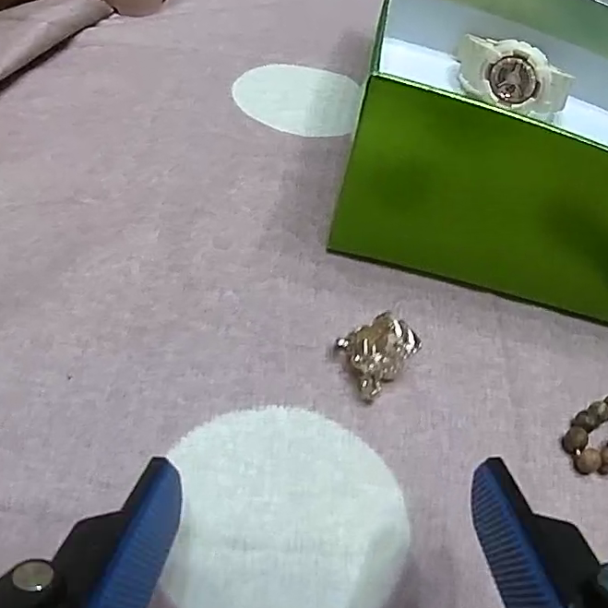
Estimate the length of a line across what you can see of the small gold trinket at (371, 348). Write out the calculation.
True size ≈ 2.0 cm
Edge pixels: (353, 329), (398, 375)
Size in pixels = √((398 - 353)² + (375 - 329)²) = 64 px
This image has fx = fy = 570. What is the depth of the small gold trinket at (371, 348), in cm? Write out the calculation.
Distance = focal length · true size / size in pixels = 570 · 2.0 / 64 = 17.8 cm
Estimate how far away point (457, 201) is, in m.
0.178
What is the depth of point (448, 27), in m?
0.314
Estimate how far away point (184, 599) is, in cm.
12.6
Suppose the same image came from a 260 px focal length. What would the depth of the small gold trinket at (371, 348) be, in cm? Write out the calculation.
Distance = focal length · true size / size in pixels = 260 · 2.0 / 64 = 8.1 cm
